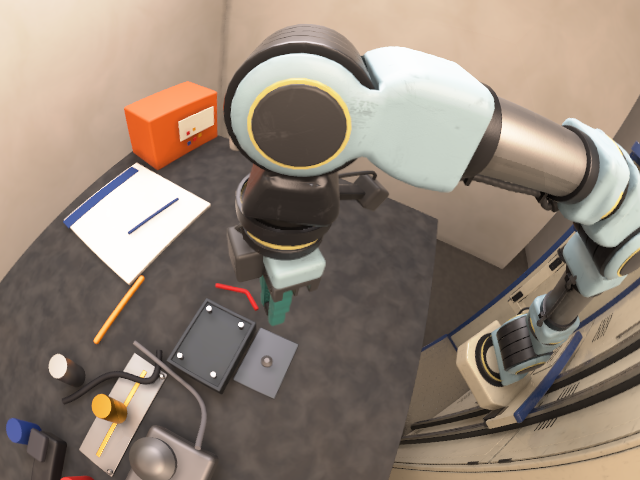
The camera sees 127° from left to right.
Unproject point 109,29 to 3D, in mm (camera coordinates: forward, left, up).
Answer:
(766, 897, 897)

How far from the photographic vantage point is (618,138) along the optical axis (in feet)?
4.068

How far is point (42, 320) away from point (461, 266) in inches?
91.61

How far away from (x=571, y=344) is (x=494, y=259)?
5.481 ft

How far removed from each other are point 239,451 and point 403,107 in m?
0.573

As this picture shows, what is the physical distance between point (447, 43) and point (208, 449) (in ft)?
6.021

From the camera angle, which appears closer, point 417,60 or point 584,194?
point 417,60

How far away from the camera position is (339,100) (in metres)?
0.105

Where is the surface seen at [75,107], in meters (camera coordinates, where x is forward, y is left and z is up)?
(0.822, 1.031, 0.559)

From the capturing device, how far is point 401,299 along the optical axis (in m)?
0.705

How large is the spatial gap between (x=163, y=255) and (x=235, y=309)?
23.7cm

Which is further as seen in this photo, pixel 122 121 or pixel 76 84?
pixel 122 121

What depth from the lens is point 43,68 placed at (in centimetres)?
57.8

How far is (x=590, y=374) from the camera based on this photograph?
38.2 cm

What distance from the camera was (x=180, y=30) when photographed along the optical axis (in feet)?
3.808

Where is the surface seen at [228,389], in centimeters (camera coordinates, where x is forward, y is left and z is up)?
(49.4, 17.8, -29.1)

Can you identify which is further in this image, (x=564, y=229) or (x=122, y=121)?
(x=564, y=229)

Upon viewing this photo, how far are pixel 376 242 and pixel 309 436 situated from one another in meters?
0.537

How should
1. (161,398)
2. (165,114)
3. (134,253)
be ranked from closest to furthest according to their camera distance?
1. (161,398)
2. (134,253)
3. (165,114)

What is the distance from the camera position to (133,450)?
31.3 centimetres

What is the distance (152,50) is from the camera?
1.070 m

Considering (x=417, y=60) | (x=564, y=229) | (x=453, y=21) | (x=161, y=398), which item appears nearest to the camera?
(x=417, y=60)

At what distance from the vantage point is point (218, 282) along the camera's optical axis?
25.12 inches
